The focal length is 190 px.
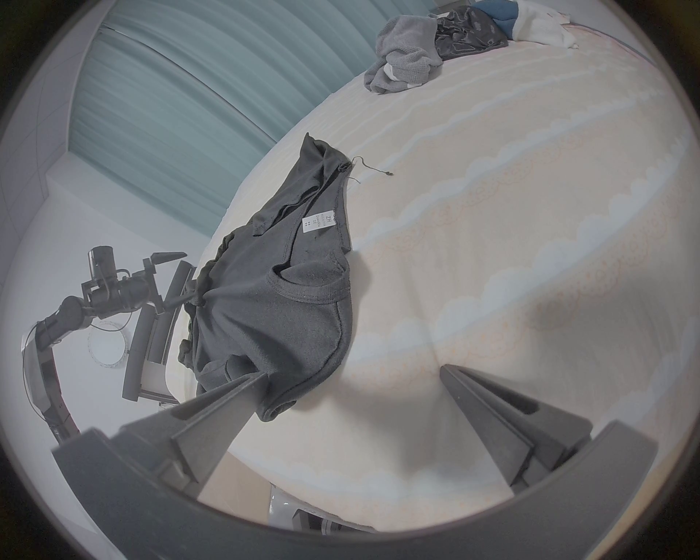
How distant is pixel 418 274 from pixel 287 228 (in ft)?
0.564

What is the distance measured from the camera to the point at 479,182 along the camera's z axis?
95mm

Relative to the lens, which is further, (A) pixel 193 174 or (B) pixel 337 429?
(A) pixel 193 174

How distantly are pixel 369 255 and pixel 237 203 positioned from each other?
0.851 m

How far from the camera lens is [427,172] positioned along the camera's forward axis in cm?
12.4

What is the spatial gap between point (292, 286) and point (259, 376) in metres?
0.070

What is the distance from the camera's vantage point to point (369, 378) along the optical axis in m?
0.092

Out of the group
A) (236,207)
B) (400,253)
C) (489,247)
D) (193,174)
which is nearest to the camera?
(489,247)

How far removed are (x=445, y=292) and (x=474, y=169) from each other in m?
0.088

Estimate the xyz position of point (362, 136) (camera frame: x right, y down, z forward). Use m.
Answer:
(0.018, -0.195, 0.217)

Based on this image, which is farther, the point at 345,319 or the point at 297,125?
the point at 297,125

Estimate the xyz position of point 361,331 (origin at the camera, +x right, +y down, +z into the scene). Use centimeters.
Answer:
(0.7, 3.0, 10.8)

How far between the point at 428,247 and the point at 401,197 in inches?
2.01

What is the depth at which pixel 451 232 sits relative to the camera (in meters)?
0.097

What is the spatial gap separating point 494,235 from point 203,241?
2857mm

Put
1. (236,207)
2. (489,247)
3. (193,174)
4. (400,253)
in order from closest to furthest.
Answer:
(489,247) < (400,253) < (236,207) < (193,174)

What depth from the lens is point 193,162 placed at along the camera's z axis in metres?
1.241

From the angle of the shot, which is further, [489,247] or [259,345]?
[259,345]

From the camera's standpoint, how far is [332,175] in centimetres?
20.1

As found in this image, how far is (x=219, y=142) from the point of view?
45.26 inches

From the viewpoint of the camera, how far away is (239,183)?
60.27 inches

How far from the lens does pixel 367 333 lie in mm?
105

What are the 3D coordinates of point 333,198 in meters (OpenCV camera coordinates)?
(-0.016, -0.084, 0.185)
